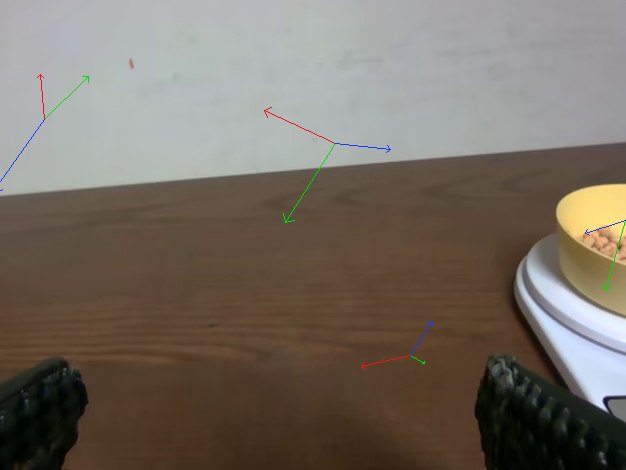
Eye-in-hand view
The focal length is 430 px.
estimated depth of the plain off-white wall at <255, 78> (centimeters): 54.4
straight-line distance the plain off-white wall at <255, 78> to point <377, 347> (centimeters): 38.6
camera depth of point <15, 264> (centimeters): 43.0
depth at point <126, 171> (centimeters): 59.7
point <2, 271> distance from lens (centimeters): 42.1
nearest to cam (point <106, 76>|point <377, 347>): point <377, 347>
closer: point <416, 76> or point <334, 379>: point <334, 379>
